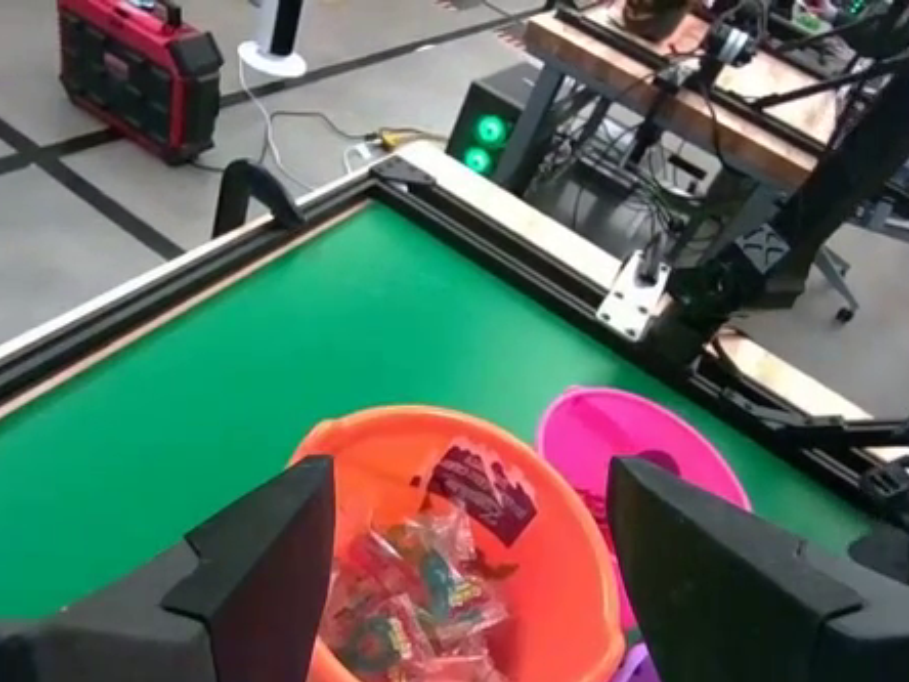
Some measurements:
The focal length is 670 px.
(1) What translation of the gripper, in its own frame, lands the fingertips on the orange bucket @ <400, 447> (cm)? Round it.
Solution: left 2, down 11, forward 23
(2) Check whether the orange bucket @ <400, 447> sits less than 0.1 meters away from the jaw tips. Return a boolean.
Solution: False
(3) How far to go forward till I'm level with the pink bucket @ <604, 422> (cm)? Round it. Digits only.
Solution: 33
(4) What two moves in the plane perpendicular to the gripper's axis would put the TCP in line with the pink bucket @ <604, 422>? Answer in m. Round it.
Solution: right 0.12, down 0.13
